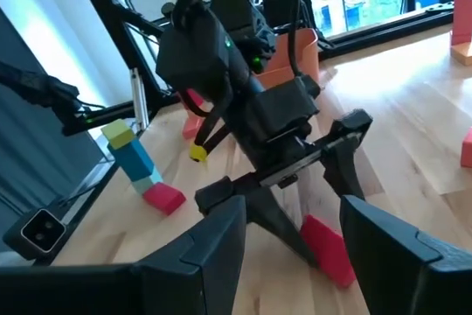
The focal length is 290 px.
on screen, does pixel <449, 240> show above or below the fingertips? below
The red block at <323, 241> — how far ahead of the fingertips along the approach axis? 10.1 cm
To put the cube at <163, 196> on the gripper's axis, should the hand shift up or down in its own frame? down
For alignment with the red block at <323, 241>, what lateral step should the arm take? right: 3.3 cm
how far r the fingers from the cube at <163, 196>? 30.4 cm
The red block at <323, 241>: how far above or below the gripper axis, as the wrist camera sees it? down: 9.1 cm
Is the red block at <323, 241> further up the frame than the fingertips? no
